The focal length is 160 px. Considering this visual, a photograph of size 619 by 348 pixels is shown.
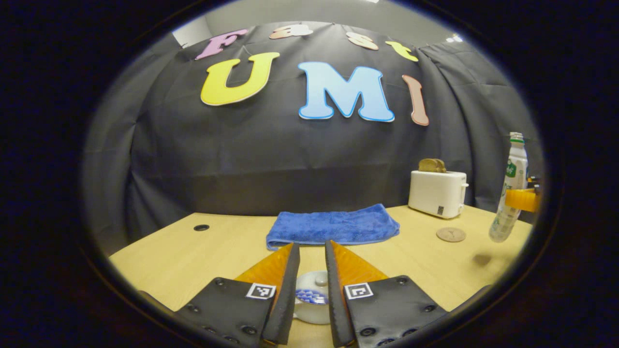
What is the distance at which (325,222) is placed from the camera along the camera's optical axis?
0.431 m

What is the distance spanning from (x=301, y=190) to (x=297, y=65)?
0.604 m

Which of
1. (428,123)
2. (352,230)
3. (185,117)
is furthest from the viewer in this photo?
(428,123)

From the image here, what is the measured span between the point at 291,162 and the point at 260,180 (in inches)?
5.23

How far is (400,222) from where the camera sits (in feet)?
1.429

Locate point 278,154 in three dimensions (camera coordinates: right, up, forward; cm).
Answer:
(-11.1, 9.3, 52.4)

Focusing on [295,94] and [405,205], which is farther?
[405,205]

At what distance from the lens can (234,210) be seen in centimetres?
54.8

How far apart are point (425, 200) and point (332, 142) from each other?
43.5 centimetres

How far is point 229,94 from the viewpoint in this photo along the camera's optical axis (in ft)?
1.567

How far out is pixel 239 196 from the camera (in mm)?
538

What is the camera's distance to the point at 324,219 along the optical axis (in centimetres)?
45.6

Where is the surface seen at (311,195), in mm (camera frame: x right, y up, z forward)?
(4, -72, 550)

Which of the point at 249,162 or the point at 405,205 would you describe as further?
the point at 405,205

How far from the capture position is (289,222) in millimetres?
425

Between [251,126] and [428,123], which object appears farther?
[428,123]

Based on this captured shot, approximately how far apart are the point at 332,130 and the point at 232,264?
54.7 cm

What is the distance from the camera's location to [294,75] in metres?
0.497

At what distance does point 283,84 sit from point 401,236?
0.713m

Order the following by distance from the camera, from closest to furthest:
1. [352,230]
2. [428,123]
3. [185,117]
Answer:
[352,230] → [185,117] → [428,123]

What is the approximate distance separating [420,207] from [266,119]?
2.304 ft

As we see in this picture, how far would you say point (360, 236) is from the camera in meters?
0.353

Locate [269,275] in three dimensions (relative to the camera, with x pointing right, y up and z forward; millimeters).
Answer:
(-24, -65, 72)
